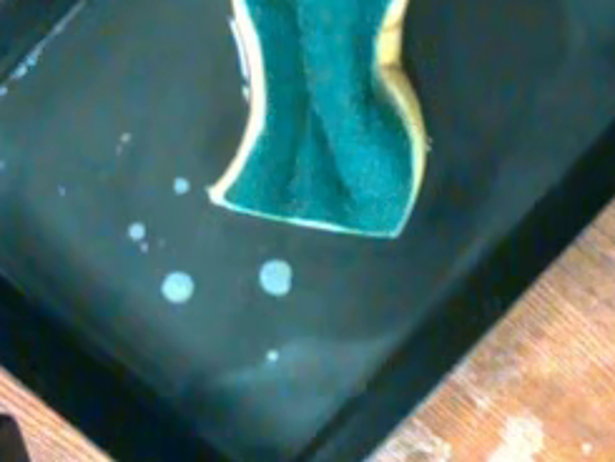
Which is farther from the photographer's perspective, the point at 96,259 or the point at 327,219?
the point at 96,259

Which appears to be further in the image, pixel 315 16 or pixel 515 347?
pixel 515 347

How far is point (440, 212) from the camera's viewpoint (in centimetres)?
30.6

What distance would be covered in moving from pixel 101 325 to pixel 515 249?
0.156m

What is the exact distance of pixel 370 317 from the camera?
31.4cm

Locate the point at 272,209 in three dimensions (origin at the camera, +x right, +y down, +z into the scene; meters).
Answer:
(-0.011, -0.007, 0.277)

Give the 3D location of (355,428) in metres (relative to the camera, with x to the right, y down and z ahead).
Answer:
(0.019, 0.073, 0.310)

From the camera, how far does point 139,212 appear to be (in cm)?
30.9

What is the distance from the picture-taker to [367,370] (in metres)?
0.317

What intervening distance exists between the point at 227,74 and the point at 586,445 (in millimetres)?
202

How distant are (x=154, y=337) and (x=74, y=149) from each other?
74 mm

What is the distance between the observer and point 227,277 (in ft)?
1.024

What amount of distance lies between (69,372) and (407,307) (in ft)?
0.404

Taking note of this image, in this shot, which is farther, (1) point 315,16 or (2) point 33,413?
(2) point 33,413

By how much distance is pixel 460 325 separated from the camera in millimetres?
299

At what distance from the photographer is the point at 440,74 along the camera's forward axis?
298 millimetres

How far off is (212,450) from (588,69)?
0.203 meters

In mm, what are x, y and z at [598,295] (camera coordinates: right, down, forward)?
(115, 26, 312)

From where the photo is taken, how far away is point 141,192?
0.308 meters

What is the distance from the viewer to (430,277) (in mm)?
311

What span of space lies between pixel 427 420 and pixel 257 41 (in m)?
0.159
